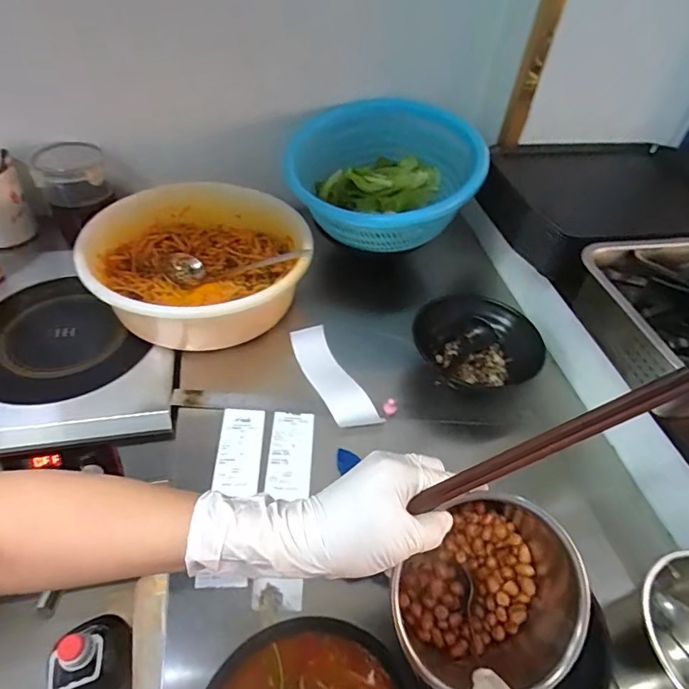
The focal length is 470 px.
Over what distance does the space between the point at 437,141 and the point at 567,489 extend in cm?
69.9

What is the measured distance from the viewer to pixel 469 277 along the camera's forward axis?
1053mm

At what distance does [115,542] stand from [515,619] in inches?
11.83

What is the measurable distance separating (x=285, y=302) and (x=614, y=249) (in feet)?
1.618

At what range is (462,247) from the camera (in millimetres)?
1030

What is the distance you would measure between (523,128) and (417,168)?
0.208 m

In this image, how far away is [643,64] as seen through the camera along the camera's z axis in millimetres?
831

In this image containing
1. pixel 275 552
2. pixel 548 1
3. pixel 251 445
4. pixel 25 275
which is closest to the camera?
pixel 275 552

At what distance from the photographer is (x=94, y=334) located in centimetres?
75.6

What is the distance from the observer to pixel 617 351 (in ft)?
1.997

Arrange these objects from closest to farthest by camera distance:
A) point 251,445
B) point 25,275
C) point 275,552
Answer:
1. point 275,552
2. point 251,445
3. point 25,275

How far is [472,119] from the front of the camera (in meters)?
1.101

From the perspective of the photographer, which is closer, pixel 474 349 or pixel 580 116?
pixel 474 349

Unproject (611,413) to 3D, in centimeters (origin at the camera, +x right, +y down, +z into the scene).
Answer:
(13.4, 3.4, 23.5)

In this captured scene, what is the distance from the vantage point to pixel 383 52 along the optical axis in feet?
2.745

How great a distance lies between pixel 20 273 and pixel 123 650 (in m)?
0.762

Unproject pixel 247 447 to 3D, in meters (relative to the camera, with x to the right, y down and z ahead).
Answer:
(-0.132, 0.140, 0.638)

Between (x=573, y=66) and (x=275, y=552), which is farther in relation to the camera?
(x=573, y=66)

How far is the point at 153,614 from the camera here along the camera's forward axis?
0.908 metres

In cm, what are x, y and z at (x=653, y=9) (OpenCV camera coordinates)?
(49.9, -54.1, 75.9)

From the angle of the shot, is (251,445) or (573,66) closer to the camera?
(251,445)

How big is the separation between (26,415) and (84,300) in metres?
0.236

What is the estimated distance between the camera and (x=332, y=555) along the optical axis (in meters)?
0.286
